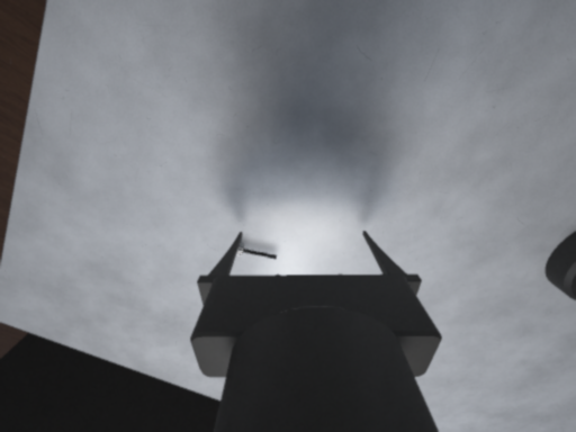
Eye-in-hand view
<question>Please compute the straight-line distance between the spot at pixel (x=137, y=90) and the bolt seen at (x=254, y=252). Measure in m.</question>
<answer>0.143 meters</answer>
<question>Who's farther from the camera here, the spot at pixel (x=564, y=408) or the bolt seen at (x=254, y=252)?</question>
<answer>The spot at pixel (x=564, y=408)</answer>
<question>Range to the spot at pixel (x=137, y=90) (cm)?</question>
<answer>14.8 centimeters</answer>
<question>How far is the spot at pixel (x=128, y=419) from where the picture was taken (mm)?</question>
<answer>441 millimeters</answer>
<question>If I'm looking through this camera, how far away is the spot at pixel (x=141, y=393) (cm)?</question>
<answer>47.8 centimeters</answer>
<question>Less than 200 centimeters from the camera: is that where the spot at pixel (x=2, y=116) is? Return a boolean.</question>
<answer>True</answer>
